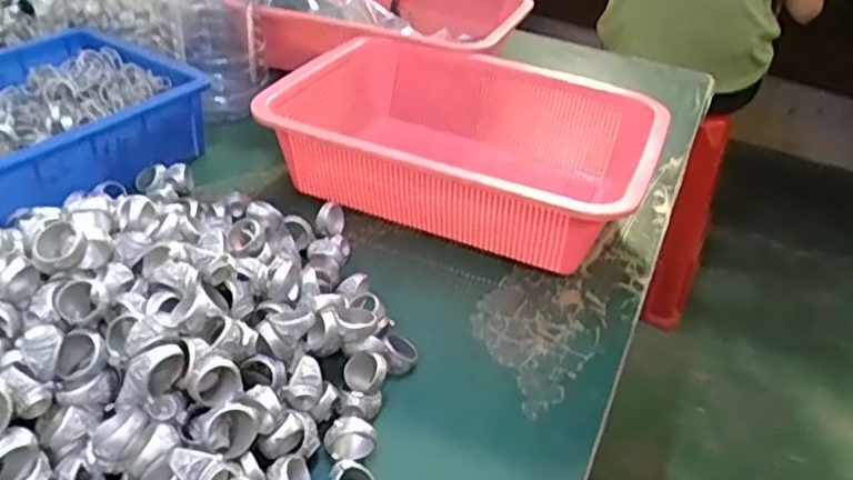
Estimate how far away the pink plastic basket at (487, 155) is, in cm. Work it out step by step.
Endpoints: (263, 90), (642, 203)
Actual span ≈ 33.8 cm
Apparent span = √((642 - 263)² + (203 - 90)²) = 395 px
Focal length ≈ 700 px
Distance from the camera = focal length × actual span / apparent span = 700 × 33.8 / 395 = 59.9 cm
